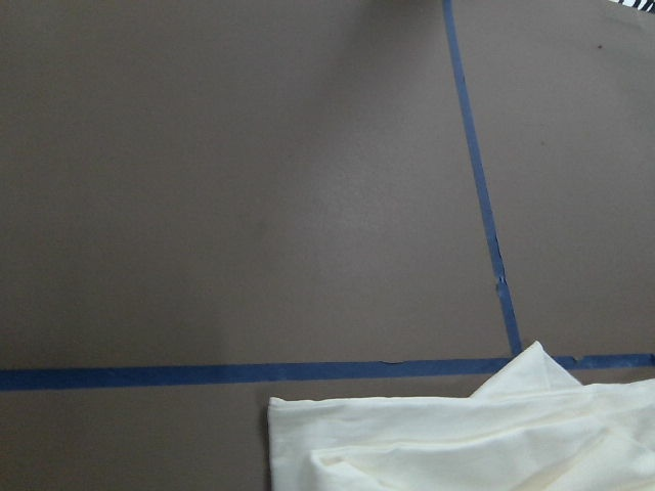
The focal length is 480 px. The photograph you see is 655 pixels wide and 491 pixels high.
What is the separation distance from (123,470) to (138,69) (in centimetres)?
24.5

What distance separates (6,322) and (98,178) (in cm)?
9.4

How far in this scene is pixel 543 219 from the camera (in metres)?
0.383

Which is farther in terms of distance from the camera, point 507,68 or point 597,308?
point 507,68

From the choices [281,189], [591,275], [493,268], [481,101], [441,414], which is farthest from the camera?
[481,101]

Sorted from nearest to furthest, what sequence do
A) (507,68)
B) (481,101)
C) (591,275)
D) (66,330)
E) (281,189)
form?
(66,330) < (281,189) < (591,275) < (481,101) < (507,68)

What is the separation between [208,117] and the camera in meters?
0.321

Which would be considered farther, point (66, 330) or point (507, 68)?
point (507, 68)

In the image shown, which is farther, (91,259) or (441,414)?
(441,414)

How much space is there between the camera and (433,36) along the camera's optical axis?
42.0cm

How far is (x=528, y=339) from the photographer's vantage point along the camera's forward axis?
0.336 m

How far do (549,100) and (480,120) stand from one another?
0.293ft

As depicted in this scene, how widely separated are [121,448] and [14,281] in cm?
10.4

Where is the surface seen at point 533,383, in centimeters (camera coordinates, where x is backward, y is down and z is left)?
(-32.1, 9.1, -13.9)

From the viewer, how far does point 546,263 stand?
0.367 meters

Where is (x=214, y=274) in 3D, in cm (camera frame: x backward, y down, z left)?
(-28.3, 1.6, 6.8)

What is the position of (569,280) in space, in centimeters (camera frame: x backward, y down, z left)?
(-36.8, 2.5, -18.7)

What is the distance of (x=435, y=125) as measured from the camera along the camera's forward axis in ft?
1.254

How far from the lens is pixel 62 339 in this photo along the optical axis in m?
0.246

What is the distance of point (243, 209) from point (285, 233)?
3.1 cm

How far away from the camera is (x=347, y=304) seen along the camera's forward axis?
30.2cm

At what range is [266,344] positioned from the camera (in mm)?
278

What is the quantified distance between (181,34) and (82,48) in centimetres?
6.7
